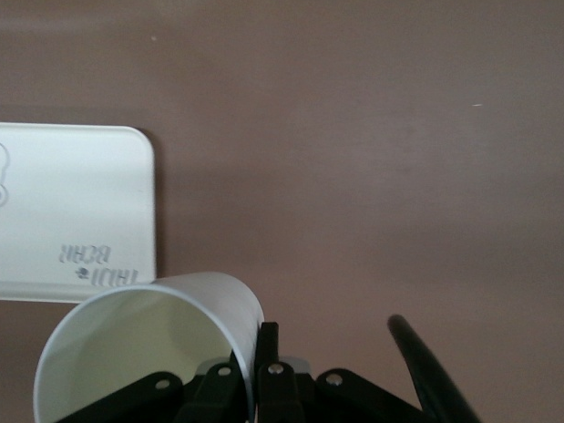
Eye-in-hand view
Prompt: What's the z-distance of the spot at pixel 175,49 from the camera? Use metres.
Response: Roughly 0.407 m from the viewpoint.

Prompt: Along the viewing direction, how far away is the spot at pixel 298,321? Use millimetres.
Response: Its depth is about 447 mm.

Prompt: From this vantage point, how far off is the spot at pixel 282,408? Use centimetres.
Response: 9.0 cm, roughly.

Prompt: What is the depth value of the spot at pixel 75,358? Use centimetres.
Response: The camera is 13.7 cm from the spot at pixel 75,358.

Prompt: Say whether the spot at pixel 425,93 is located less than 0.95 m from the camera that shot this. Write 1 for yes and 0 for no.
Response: 1

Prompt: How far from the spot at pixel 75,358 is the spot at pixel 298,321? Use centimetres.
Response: About 33.6 cm apart.

